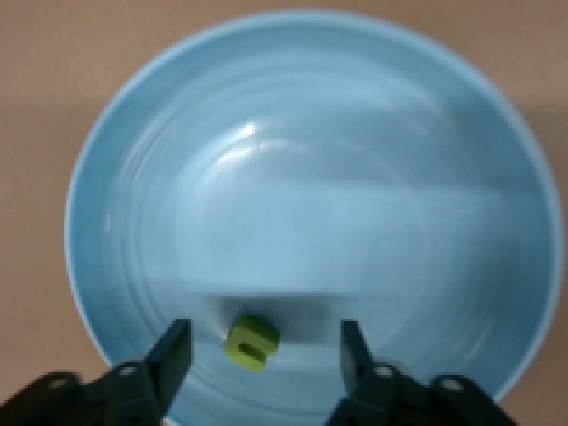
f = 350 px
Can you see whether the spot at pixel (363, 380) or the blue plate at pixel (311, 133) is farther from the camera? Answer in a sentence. It's the blue plate at pixel (311, 133).
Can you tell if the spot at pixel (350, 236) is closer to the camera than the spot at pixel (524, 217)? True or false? False
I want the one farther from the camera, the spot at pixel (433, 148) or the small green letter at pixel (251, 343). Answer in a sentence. The more distant is the small green letter at pixel (251, 343).
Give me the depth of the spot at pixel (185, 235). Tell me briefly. Roughly 0.163 m.
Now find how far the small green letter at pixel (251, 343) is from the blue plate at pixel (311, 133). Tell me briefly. Estimated: 0.103 m.
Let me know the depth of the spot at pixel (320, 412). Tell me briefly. Roughly 0.177 m.
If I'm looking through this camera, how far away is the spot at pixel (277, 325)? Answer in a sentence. Its depth is about 0.173 m.
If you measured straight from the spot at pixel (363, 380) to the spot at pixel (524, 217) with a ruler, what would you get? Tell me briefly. Around 0.087 m.
